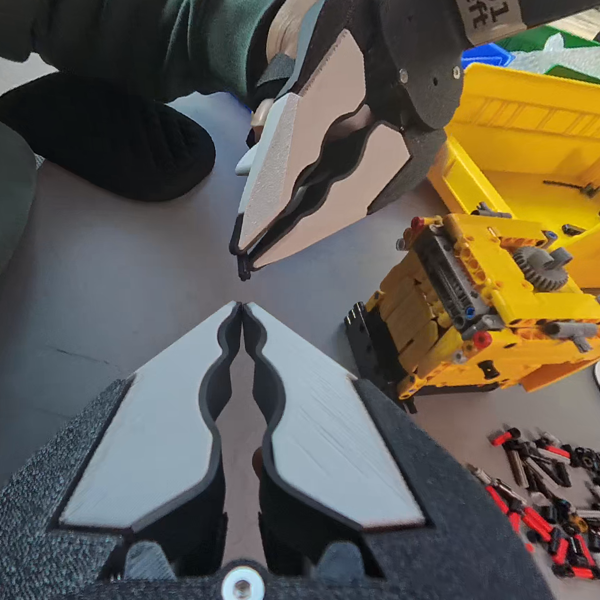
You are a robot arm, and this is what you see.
Between the grey table seen at (98,282) and the black pin seen at (243,273), the more distant from the lens is the grey table.
The grey table seen at (98,282) and the yellow brick-built model seen at (481,307) are 229 mm apart.
The estimated depth of the yellow brick-built model seen at (481,307) from the camera is 200 mm.
The camera sees the yellow bin seen at (579,144) at a depth of 552 mm.
Comparing how far the spot at pixel (587,323) and the spot at pixel (43,498) are from the camera, the farther is the spot at pixel (587,323).
